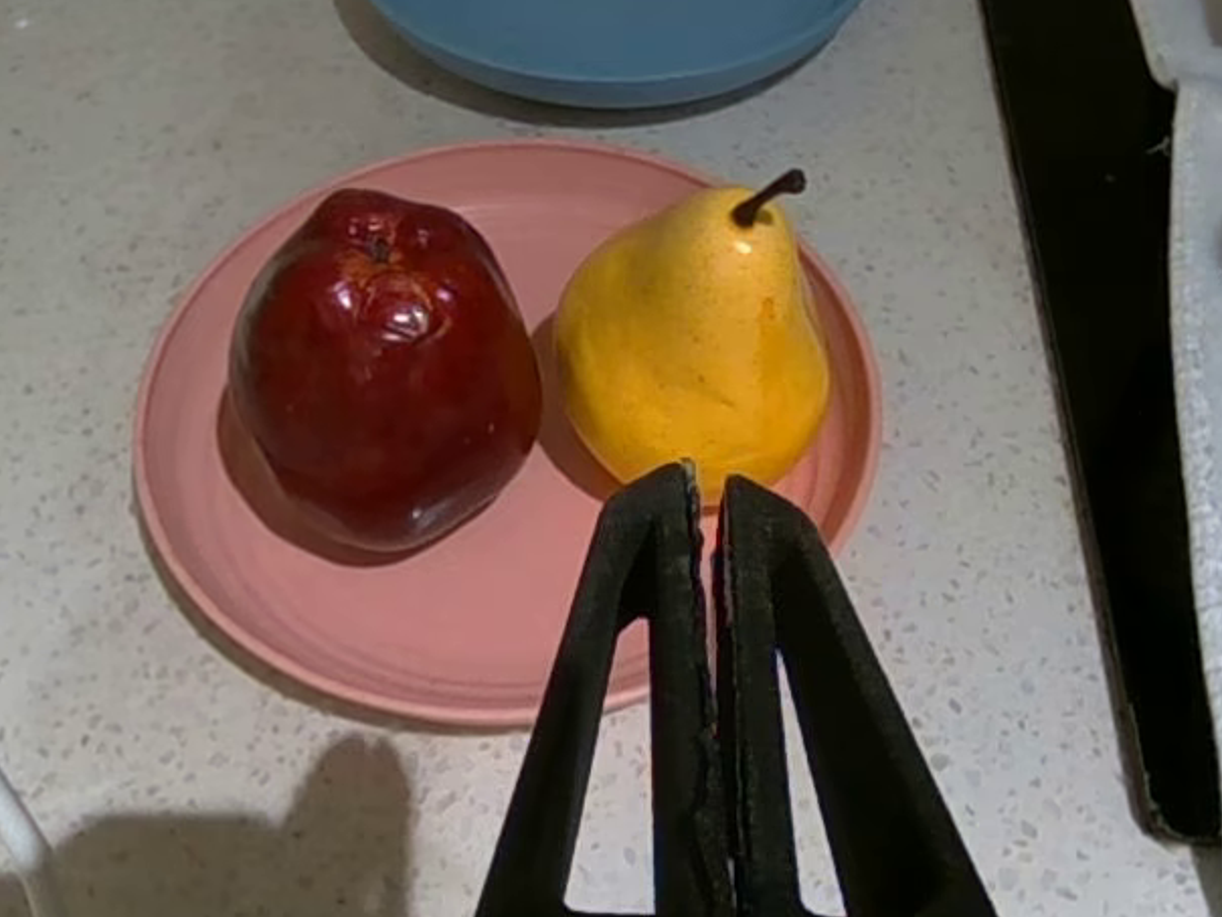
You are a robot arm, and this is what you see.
In a horizontally flipped copy of this photo, which side would the yellow pear be on compared with the red apple, left or right?
left

Suppose a light puff of air blows the red apple slightly toward the camera's left. Do the red apple and the yellow pear end up closer together or further apart?
further apart

